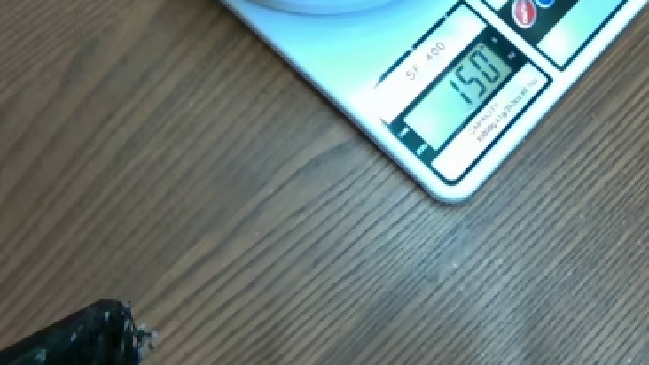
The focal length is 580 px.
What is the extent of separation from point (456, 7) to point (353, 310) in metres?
0.140

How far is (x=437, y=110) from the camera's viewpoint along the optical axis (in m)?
0.243

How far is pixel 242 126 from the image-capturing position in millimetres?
276

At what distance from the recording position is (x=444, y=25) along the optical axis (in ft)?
0.815

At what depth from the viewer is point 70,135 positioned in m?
0.289

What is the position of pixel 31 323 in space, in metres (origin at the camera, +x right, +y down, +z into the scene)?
(-0.121, 0.058, 0.269)

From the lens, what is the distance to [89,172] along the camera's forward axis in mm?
282

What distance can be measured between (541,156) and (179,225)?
6.45 inches

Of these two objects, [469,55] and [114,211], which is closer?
[469,55]

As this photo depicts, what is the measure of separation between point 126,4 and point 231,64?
2.62 inches

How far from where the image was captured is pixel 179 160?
0.276 metres

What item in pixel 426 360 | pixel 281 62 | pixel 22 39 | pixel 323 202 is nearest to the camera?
pixel 426 360

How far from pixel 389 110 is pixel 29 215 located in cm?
16.8

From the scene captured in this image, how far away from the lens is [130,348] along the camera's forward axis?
10.5 centimetres

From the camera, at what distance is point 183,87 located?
28.6 cm

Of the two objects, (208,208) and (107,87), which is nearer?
(208,208)

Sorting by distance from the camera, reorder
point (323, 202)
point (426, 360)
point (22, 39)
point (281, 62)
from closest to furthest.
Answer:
point (426, 360) → point (323, 202) → point (281, 62) → point (22, 39)

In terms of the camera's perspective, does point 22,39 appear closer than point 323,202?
No

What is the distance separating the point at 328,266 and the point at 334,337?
2.9 centimetres

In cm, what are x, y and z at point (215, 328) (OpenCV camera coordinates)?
(-4.4, 6.0, 25.5)

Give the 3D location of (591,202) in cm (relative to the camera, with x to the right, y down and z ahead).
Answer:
(11.7, 1.0, 24.0)

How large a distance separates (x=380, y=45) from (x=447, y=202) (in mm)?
75

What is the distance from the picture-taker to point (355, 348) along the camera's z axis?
244 mm
